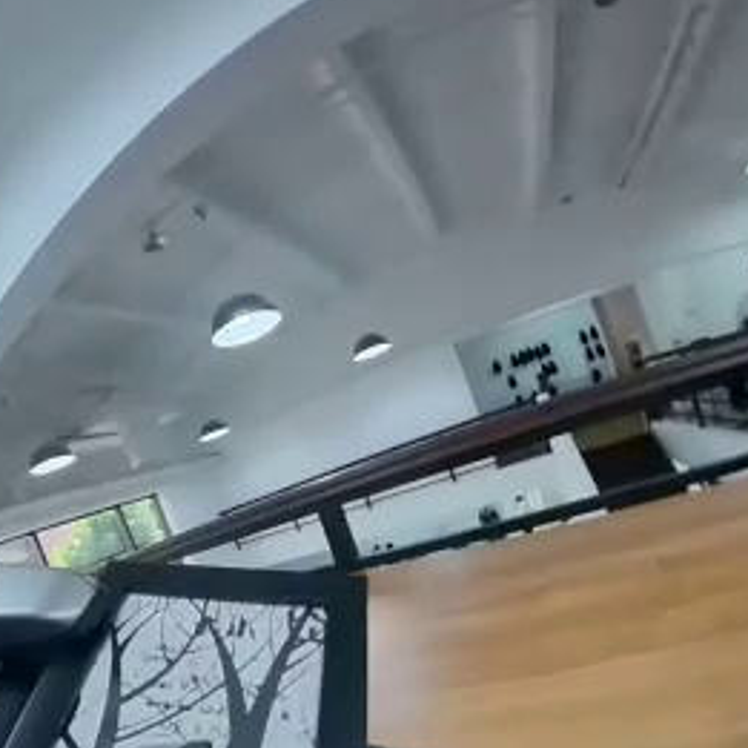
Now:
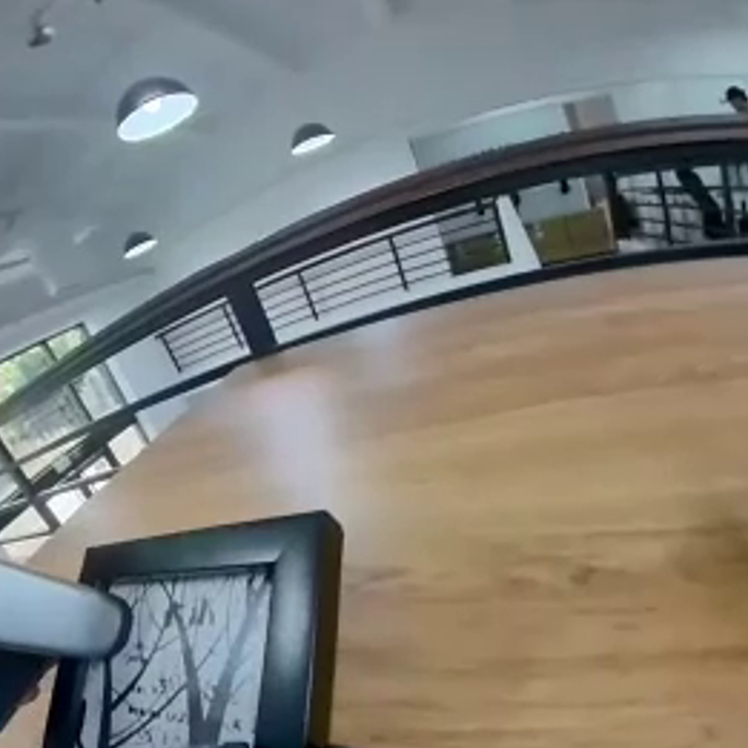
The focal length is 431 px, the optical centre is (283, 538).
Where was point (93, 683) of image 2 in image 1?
moved
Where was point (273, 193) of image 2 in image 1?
[336, 395]
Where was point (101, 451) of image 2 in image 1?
hidden
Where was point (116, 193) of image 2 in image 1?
[199, 383]
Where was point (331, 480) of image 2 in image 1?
[441, 722]
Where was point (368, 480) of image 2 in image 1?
[472, 725]
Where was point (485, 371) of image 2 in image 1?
[556, 622]
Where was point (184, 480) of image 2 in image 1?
hidden
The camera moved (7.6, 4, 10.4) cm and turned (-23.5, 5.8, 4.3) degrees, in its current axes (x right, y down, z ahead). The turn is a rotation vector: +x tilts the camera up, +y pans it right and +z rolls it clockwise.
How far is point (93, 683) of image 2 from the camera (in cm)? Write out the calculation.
Match in image 1: it moved, so can't triangulate
Depth ≈ 13.9 cm
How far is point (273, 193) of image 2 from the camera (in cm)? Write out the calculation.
Match in image 1: (336, 395)
Lens distortion: too large to triangulate
Depth ≈ 462.5 cm
